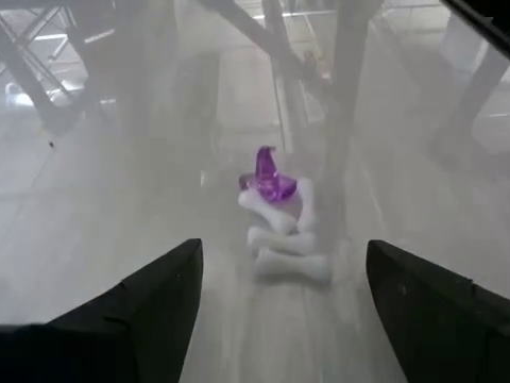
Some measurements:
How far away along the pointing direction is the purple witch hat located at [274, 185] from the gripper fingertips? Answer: Roughly 3.3 centimetres ahead of the tips.
